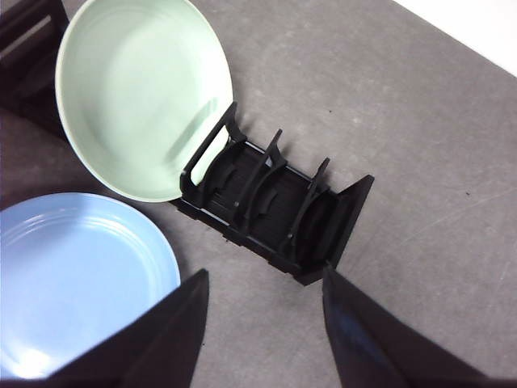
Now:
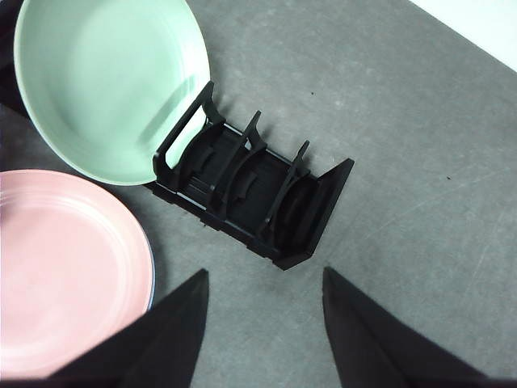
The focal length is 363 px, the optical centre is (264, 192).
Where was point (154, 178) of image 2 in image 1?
[180, 195]
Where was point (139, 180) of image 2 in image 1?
[165, 197]
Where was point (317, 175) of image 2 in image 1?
[337, 191]
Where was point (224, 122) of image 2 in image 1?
[246, 140]
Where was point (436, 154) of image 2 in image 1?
[455, 170]
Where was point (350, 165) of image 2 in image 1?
[371, 181]
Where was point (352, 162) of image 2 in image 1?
[372, 178]
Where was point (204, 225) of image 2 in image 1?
[226, 241]
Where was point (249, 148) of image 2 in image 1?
[270, 165]
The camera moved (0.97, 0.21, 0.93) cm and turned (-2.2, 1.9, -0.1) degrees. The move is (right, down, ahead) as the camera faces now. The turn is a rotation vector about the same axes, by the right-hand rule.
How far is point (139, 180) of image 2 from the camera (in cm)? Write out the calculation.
Match in image 1: (165, 197)
Lens distortion: small
With the camera's turn undone = (165, 197) rotated by (2.2, -1.9, 0.1) degrees = (152, 183)
Disparity in x = 152 - 139 = 13 px
Pixels from centre = 152 - 264 = -112 px
Depth = (focal length · move right - pixels from centre · move ahead) / disparity = (363 · 0.97 - (-112) · 0.93) / 13 = (352.11 - (-104.16)) / 13 = 456.27 / 13 = 35.1 cm
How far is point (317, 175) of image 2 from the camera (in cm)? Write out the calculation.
Match in image 1: (337, 191)
Lens distortion: small
With the camera's turn undone = (337, 191) rotated by (2.2, -1.9, 0.1) degrees = (325, 177)
Disparity in x = 325 - 317 = 8 px, too small to triangulate
Depth ≈ 45.5 cm
